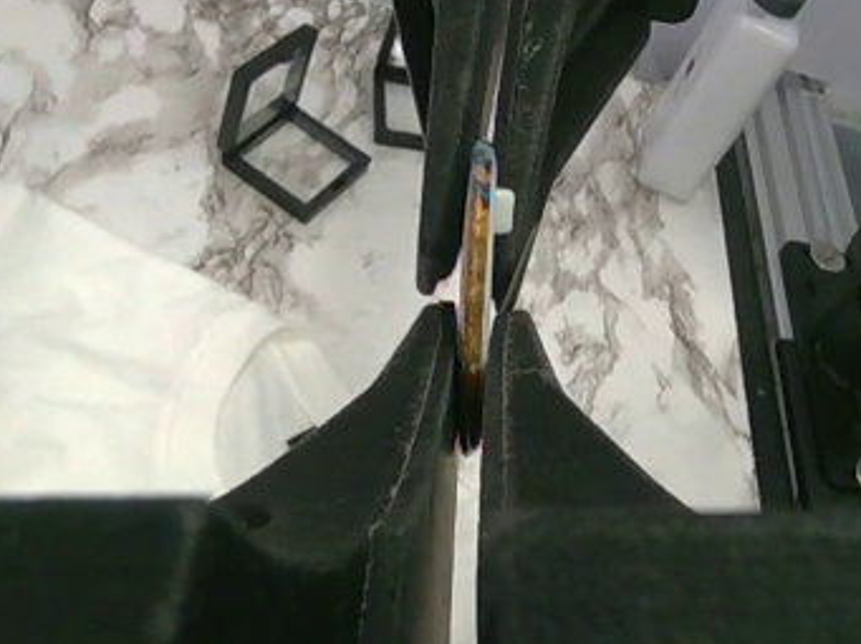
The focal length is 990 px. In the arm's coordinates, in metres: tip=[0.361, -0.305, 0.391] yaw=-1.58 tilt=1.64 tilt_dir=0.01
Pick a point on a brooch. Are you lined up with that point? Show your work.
Brooch: at (480, 218)
Where the gripper would land, going straight down: (477, 328)
Offset right in the image: about -0.005 m
Offset up in the image: about 0.004 m
Image right, in the arm's axes = (cos(yaw), sin(yaw)) = (cos(-1.58), sin(-1.58)) = (-0.009, -1.000)
Image up, in the arm's axes = (-sin(yaw), cos(yaw)) = (1.000, -0.009)
Move = offset right * image right + offset up * image up = -0.005 * (-0.009, -1.000) + 0.004 * (1.000, -0.009) = (0.004, 0.005) m
Target = tip + move = (0.361, -0.305) + (0.004, 0.005) = (0.365, -0.300) m
Distance to move = sqrt(0.004^2 + 0.005^2) = 0.006 m
Lined up (within 0.02 m)? 0.006 < 0.02, so yes
